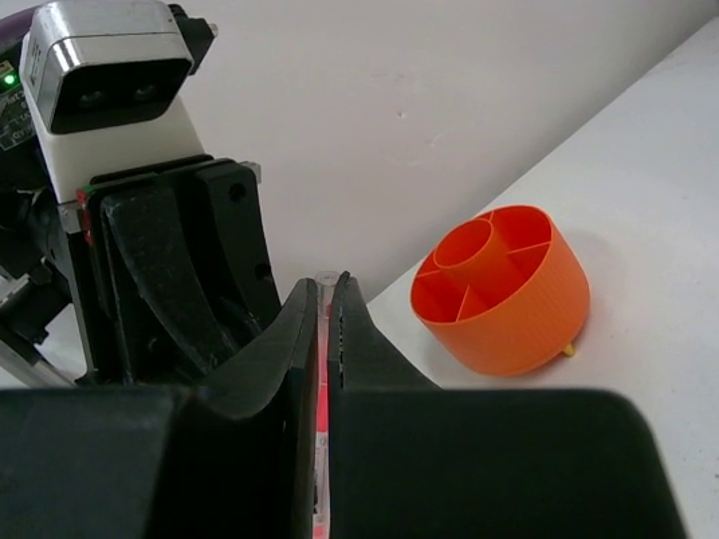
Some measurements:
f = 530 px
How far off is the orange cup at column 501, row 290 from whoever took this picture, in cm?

I'd say 45.7cm.

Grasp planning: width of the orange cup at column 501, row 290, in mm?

Something like 137mm.

